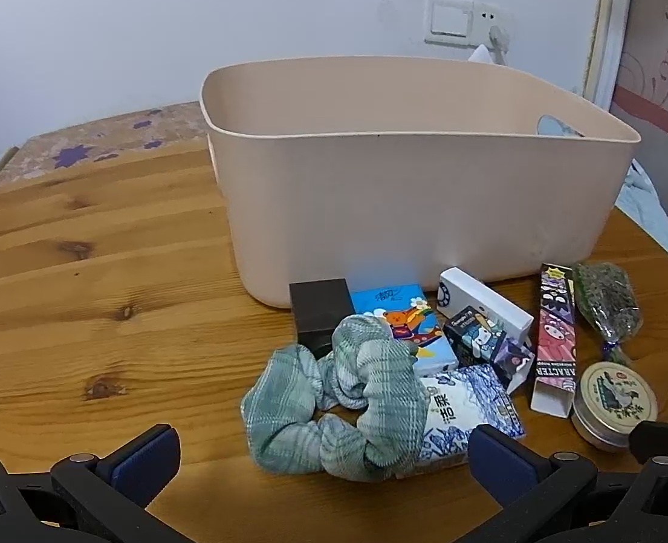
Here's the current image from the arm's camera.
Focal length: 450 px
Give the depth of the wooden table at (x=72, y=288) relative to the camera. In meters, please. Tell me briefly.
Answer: It's 0.297 metres away.
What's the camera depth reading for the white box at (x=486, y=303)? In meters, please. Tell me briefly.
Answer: 0.246 metres or so.
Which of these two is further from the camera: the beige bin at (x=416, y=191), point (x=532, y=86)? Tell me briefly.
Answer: That would be point (x=532, y=86).
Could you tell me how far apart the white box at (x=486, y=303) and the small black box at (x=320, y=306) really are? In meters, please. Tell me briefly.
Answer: Straight line: 0.094 metres.
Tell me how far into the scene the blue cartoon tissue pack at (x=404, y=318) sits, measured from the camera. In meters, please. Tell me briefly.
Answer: The blue cartoon tissue pack at (x=404, y=318) sits about 0.246 metres away.
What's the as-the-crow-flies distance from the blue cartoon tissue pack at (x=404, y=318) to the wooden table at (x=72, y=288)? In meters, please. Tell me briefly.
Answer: roughly 0.240 metres
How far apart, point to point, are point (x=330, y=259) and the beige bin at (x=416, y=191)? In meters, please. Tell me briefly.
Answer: Roughly 0.060 metres in a straight line.
